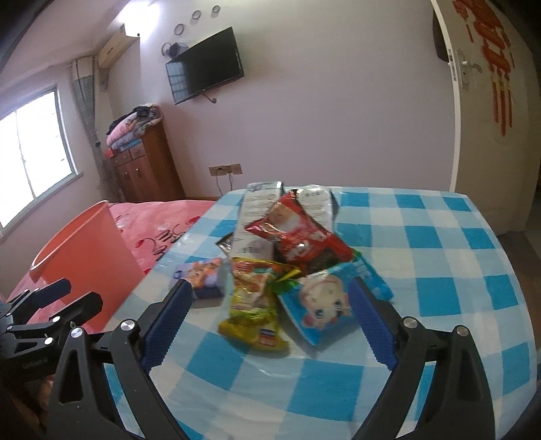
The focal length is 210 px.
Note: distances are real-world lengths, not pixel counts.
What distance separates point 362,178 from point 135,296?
1.437 meters

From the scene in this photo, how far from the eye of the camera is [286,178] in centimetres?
158.8

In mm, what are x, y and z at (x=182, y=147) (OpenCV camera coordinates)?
(-882, -753, 1813)

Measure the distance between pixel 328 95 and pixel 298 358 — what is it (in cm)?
137.4

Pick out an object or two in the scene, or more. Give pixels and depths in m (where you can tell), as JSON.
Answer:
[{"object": "bucket", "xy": [85, 249]}, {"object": "red bag", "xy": [300, 237], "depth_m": 0.216}, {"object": "blue bag", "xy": [321, 305], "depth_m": 0.178}, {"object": "yellow bag", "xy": [256, 305], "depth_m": 0.187}]

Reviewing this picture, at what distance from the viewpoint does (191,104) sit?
1.501 metres

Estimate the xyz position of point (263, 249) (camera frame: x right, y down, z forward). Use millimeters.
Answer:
(-10, 29, 241)

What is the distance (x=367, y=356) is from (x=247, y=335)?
11.7 centimetres

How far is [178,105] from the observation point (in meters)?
1.551

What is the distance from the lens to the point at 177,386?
149mm

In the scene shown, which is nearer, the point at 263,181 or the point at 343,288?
the point at 343,288

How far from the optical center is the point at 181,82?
131.2cm

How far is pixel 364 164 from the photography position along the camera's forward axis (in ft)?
4.192

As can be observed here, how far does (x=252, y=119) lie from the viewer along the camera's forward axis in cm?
140.9

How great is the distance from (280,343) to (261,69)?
152.8cm

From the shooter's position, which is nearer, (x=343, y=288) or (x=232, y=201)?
(x=343, y=288)

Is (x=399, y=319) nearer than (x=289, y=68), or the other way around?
(x=399, y=319)

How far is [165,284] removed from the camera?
11.22 inches
